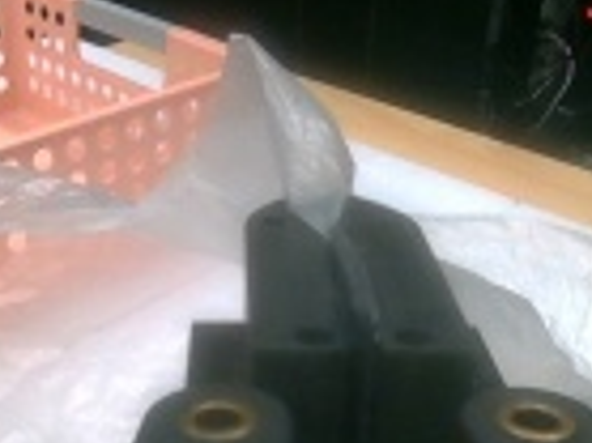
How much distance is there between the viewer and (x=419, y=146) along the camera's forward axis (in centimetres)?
57.5

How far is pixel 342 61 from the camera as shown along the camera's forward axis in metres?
1.588

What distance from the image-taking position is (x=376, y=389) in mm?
79

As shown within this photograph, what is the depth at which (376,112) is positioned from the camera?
0.628 m

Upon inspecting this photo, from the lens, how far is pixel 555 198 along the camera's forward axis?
521 mm

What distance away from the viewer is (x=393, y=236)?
0.104 metres

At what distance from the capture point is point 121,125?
1.237ft
